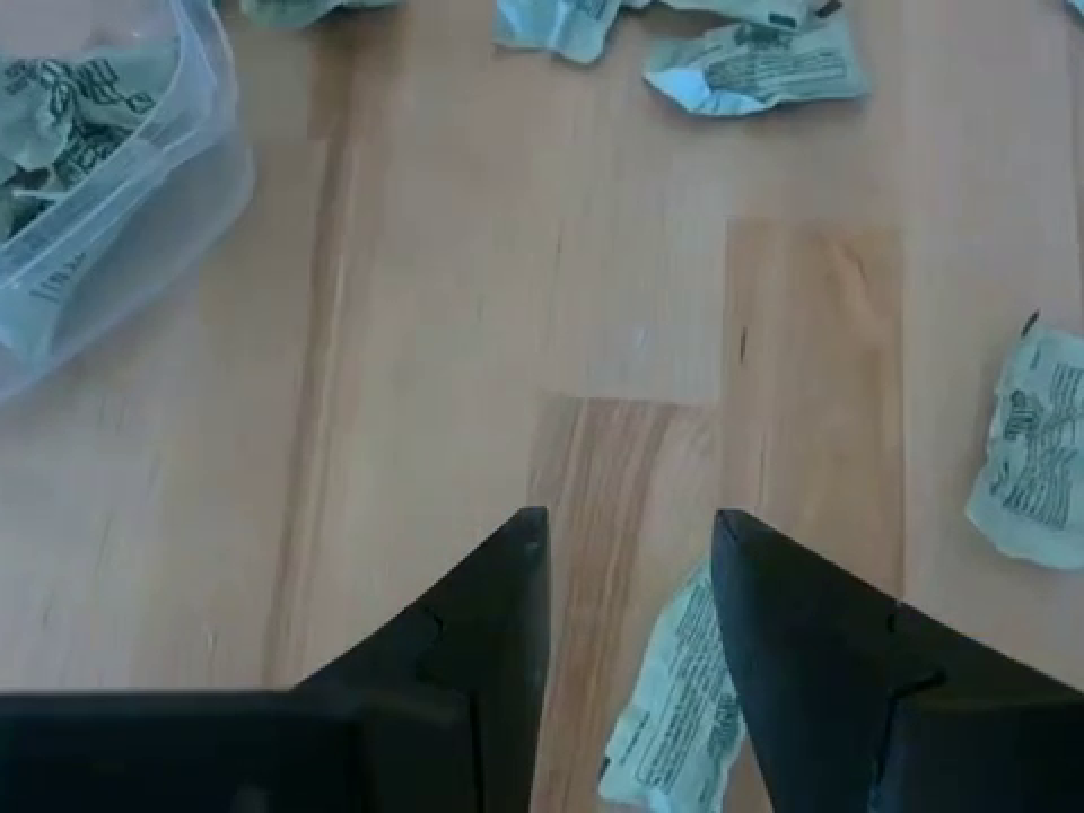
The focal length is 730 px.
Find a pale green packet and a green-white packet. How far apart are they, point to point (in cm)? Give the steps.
Pale green packet: at (737, 71), depth ≈ 18.1 cm
Green-white packet: at (1069, 373), depth ≈ 16.9 cm
Gap in the image plane ≈ 10.6 cm
Depth gap = 18.1 - 16.9 = 1.2 cm
Straight-line distance = √(gap in the image plane² + depth gap²) = √(10.6² + 1.2²) = 10.7 cm
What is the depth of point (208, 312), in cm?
18.0
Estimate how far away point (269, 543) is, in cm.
16.9
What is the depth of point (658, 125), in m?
0.187
